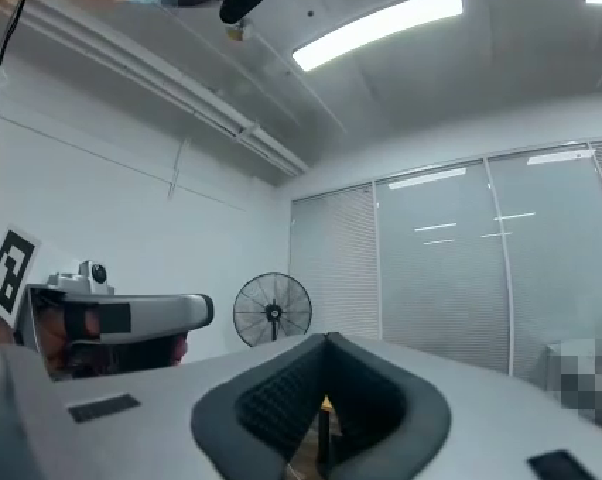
Query: how far away is the point at (x=331, y=280) from the camera in this shot
Give it in metres.
Result: 2.17
Query: How far is the point at (x=202, y=349) from where the picture was taken? Give it in metres.
Result: 1.73
Query: Could you work out the distance between the point at (x=184, y=172) and the point at (x=322, y=278)? Give it in metres.
Result: 1.73
Query: Give me the range from the camera to the point at (x=184, y=172). Give it in metres.
Result: 1.86
Query: Need the farther of the point at (x=267, y=105) and the point at (x=402, y=129) from the camera.
Result: point at (x=267, y=105)
Query: Is the point at (x=322, y=278) nearer to the point the photo was taken from than the point at (x=495, y=235)? Answer yes or no.
Result: no
Query: In the actual world, the point at (x=267, y=105) is how far from the point at (x=202, y=349)? Give it in metres.
Result: 2.82
